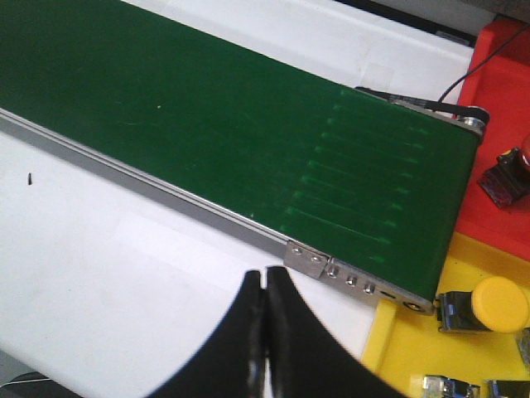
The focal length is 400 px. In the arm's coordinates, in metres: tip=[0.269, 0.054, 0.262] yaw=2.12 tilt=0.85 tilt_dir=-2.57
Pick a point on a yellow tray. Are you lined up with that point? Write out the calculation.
Yellow tray: at (406, 350)
Spot straight below the gripper: (278, 361)
Error right in the image ~ 0.105 m
Error up in the image ~ 0.012 m
Image right, in the arm's axes = (cos(yaw), sin(yaw)) = (cos(2.12), sin(2.12)) = (-0.522, 0.853)
Image up, in the arm's axes = (-sin(yaw), cos(yaw)) = (-0.853, -0.522)
Move = error right * image right + error up * image up = 0.105 * (-0.522, 0.853) + 0.012 * (-0.853, -0.522) = (-0.065, 0.083) m
Target = tip + move = (0.269, 0.054) + (-0.065, 0.083) = (0.204, 0.137) m
Distance to move = sqrt((-0.065)**2 + 0.083**2) = 0.105 m
Lined up (within 0.02 m)? 0.105 >= 0.02, so no
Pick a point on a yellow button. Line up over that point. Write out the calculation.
Yellow button: at (499, 303)
Spot straight below the gripper: (278, 361)
Error right in the image ~ 0.150 m
Error up in the image ~ 0.031 m
Image right, in the arm's axes = (cos(yaw), sin(yaw)) = (cos(2.12), sin(2.12)) = (-0.522, 0.853)
Image up, in the arm's axes = (-sin(yaw), cos(yaw)) = (-0.853, -0.522)
Move = error right * image right + error up * image up = 0.150 * (-0.522, 0.853) + 0.031 * (-0.853, -0.522) = (-0.105, 0.112) m
Target = tip + move = (0.269, 0.054) + (-0.105, 0.112) = (0.164, 0.166) m
Distance to move = sqrt((-0.105)**2 + 0.112**2) = 0.154 m
Already lined up (within 0.02 m)? 0.154 >= 0.02, so no
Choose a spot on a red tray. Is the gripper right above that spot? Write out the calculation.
Red tray: at (498, 87)
Spot straight below the gripper: (278, 361)
Error right in the image ~ 0.248 m
Error up in the image ~ 0.270 m
Image right, in the arm's axes = (cos(yaw), sin(yaw)) = (cos(2.12), sin(2.12)) = (-0.522, 0.853)
Image up, in the arm's axes = (-sin(yaw), cos(yaw)) = (-0.853, -0.522)
Move = error right * image right + error up * image up = 0.248 * (-0.522, 0.853) + 0.270 * (-0.853, -0.522) = (-0.360, 0.071) m
Target = tip + move = (0.269, 0.054) + (-0.360, 0.071) = (-0.091, 0.125) m
Distance to move = sqrt((-0.360)**2 + 0.071**2) = 0.367 m
Lined up (within 0.02 m)? 0.367 >= 0.02, so no
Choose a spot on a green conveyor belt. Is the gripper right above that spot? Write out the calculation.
Green conveyor belt: at (349, 172)
Spot straight below the gripper: (278, 361)
Error right in the image ~ 0.063 m
Error up in the image ~ 0.137 m
Image right, in the arm's axes = (cos(yaw), sin(yaw)) = (cos(2.12), sin(2.12)) = (-0.522, 0.853)
Image up, in the arm's axes = (-sin(yaw), cos(yaw)) = (-0.853, -0.522)
Move = error right * image right + error up * image up = 0.063 * (-0.522, 0.853) + 0.137 * (-0.853, -0.522) = (-0.150, -0.018) m
Target = tip + move = (0.269, 0.054) + (-0.150, -0.018) = (0.119, 0.036) m
Distance to move = sqrt((-0.150)**2 + (-0.018)**2) = 0.151 m
Lined up (within 0.02 m)? 0.151 >= 0.02, so no
